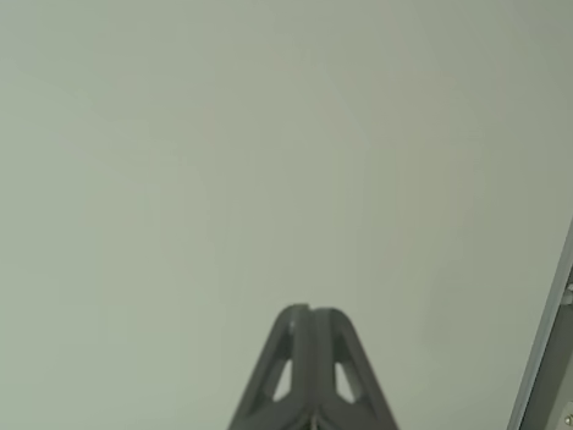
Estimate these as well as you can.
How far away does the surface at (164, 181) sit from the point where this was shot? Use a full sentence.
=> Looking through the camera, the surface at (164, 181) is about 673 mm away.
Estimate the true distance between the surface at (479, 199) and the surface at (164, 181). Use a full sentence.
=> The direct distance between the surface at (479, 199) and the surface at (164, 181) works out to 370 mm.
am i right that the surface at (370, 281) is further from camera than the surface at (49, 121)
True or false?
=> true
What depth would a depth sensor at the camera report for the surface at (479, 199)? Use a full sentence.
=> From the viewpoint of this photo, the surface at (479, 199) is 716 mm away.
How far does the surface at (524, 376) sit from the surface at (49, 121)? Use a full sentence.
=> distance from the surface at (49, 121) to the surface at (524, 376) is roughly 717 mm
I'd like the distance from the camera to the surface at (367, 249). Use a full sentence.
=> The camera sees the surface at (367, 249) at a depth of 735 mm.
